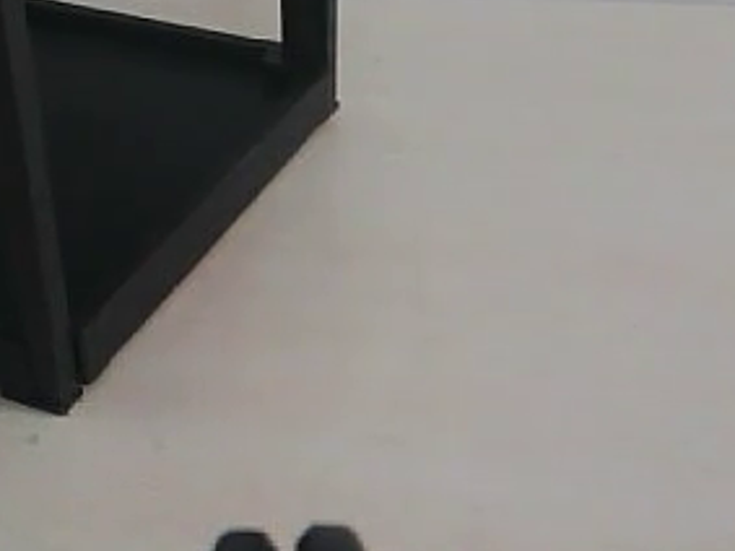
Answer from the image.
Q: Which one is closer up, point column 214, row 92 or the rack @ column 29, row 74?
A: rack @ column 29, row 74
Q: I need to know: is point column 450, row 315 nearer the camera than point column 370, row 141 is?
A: Yes.
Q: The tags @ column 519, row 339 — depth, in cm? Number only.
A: No tags visible.
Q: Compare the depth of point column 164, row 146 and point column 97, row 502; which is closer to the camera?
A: point column 97, row 502
